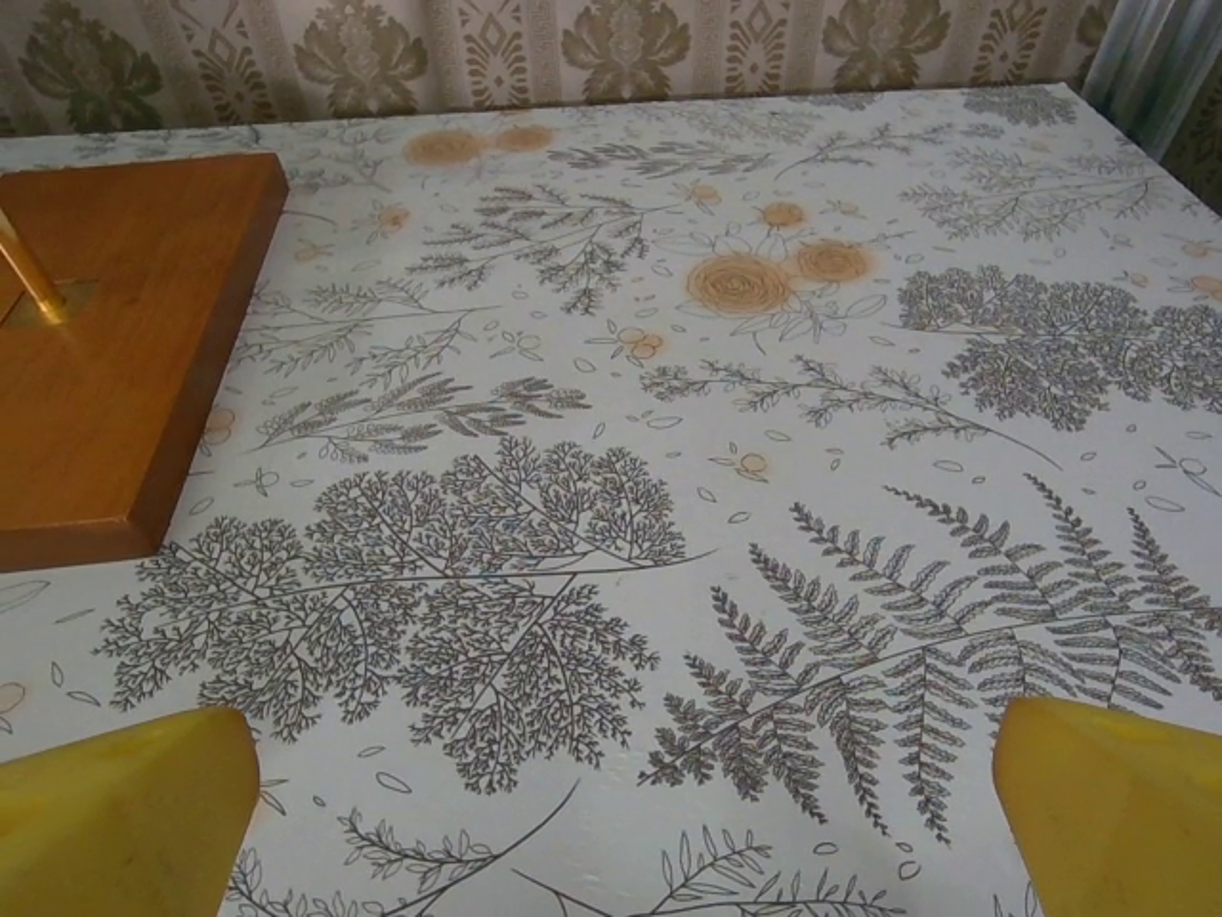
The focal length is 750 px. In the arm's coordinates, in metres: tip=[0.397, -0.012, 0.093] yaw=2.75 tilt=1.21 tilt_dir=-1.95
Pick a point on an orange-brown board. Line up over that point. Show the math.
Orange-brown board: at (107, 390)
Spot straight below the gripper: (635, 906)
Gap right in the picture ≈ -0.161 m
Gap up in the picture ≈ 0.139 m
Picture right, in the arm's axes = (cos(yaw), sin(yaw)) = (cos(2.75), sin(2.75)) = (-0.924, 0.382)
Picture up, in the arm's axes = (-sin(yaw), cos(yaw)) = (-0.382, -0.924)
Move = gap right × picture right + gap up × picture up = -0.161 × (-0.924, 0.382) + 0.139 × (-0.382, -0.924) = (0.096, -0.190) m
New position = tip + move = (0.397, -0.012) + (0.096, -0.190) = (0.493, -0.202) m
Distance to move = √(0.096² + (-0.190)²) = 0.213 m
Lined up to begin with (within 0.02 m)? 0.213 ≥ 0.02, so no
